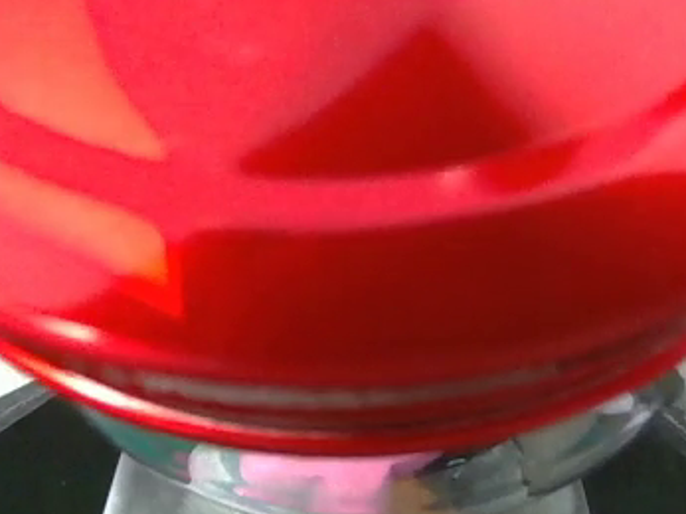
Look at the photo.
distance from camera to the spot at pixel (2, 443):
10.3 cm
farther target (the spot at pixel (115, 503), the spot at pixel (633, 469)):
the spot at pixel (115, 503)
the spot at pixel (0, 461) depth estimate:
10.2 cm
